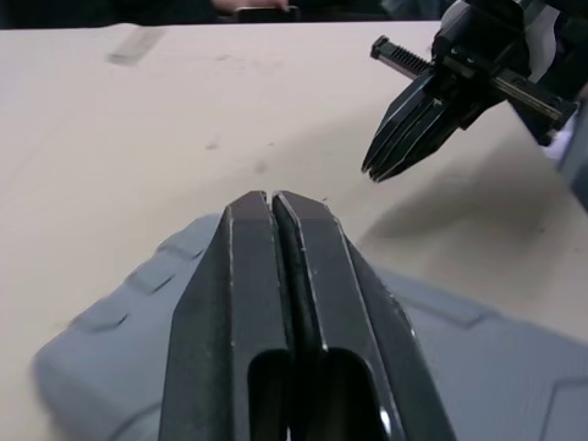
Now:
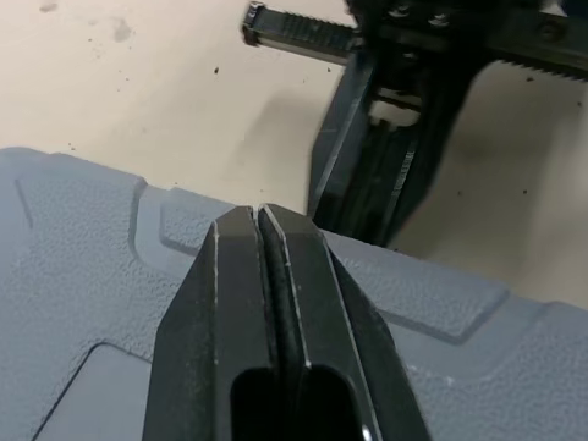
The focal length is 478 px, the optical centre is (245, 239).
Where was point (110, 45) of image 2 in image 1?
[254, 176]
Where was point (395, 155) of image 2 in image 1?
moved
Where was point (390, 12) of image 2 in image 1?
moved
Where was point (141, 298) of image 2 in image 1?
hidden
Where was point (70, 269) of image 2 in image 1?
hidden
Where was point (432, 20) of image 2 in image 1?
moved
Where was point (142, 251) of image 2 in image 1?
hidden
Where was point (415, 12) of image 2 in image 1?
moved
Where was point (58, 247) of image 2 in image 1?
hidden
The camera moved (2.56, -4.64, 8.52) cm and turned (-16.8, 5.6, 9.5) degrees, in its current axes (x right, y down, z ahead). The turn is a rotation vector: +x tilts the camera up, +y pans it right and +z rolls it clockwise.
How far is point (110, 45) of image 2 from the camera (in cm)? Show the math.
Match in image 1: (254, 176)
Lens distortion: small
Corrected for the turn = (254, 176) rotated by (16.8, -5.6, -9.5) degrees = (182, 26)
Shift in x = 182 - 110 = 72 px
Pixels from centre = 182 - 245 = -63 px
Depth = (focal length · move right - pixels from centre · move ahead) / shift = (478 · 2.56 - (-63) · 8.52) / 72 = (1223.68 - (-536.76)) / 72 = 1760.44 / 72 = 24.5 cm
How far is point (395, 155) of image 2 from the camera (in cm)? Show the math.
Match in image 1: it moved, so can't triangulate
Depth ≈ 13.0 cm
